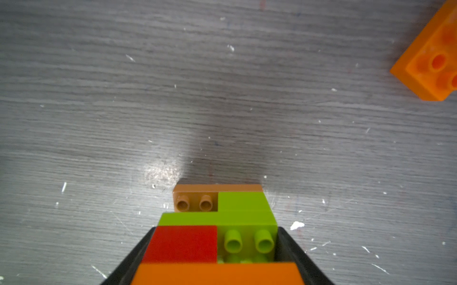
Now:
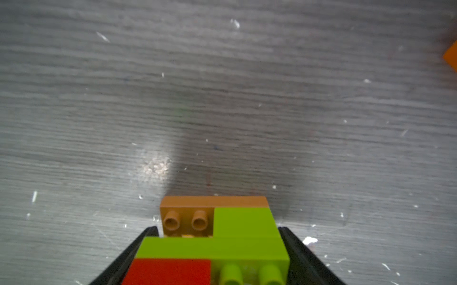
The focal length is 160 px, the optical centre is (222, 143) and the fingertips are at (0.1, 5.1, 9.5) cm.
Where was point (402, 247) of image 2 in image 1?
[377, 231]
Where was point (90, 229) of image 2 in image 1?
[109, 216]
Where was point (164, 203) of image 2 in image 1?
[176, 189]
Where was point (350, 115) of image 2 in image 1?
[323, 116]
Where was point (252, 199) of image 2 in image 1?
[249, 186]
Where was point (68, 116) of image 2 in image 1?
[98, 119]
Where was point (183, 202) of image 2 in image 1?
[192, 188]
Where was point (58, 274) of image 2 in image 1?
[77, 259]
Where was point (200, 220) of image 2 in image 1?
[206, 202]
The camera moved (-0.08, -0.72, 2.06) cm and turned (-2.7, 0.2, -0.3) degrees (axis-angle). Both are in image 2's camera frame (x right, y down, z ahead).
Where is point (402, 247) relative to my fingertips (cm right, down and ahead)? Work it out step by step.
In image 1: (377, 231)
Lens distortion: small
Corrected for the turn = (377, 231) rotated by (2.7, -0.2, 0.3) degrees = (372, 222)
Shift in x = 372 − 402 = -30 px
Pixels from centre = 372 − 222 = 150 px
Depth = (focal length × move right − pixels from centre × move ahead) / shift = (160 × (-0.08) − 150 × 2.06) / (-30) = (-12.8 − 309) / (-30) = -321.8 / (-30) = 10.7 cm
Right of the camera ≈ 12.0 cm
Down from the camera ≈ 6.5 cm
From the fingertips = (right, down, depth) − fingertips = (12.0, 6.5, 10.7) − (0.1, 5.1, 9.5) = (11.9, 1.4, 1.2) cm
Would closing now pinch that exact spot? no
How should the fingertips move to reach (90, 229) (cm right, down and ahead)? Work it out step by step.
In image 1: (109, 216)
Lens distortion: small
Corrected for the turn = (109, 216) rotated by (2.7, -0.2, 0.3) degrees = (110, 207)
Shift in y = 207 − 229 = -22 px
Pixels from centre = 207 − 143 = 64 px
Depth = (focal length × move down − pixels from centre × move ahead) / shift = (160 × (-0.72) − 64 × 2.06) / (-22) = (-115.2 − 131.84) / (-22) = -247.04 / (-22) = 11.2 cm
Right of the camera ≈ -9.3 cm
Down from the camera ≈ 5.6 cm
From the fingertips = (right, down, depth) − fingertips = (-9.3, 5.6, 11.2) − (0.1, 5.1, 9.5) = (-9.4, 0.5, 1.7) cm
Would closing now pinch that exact spot? no
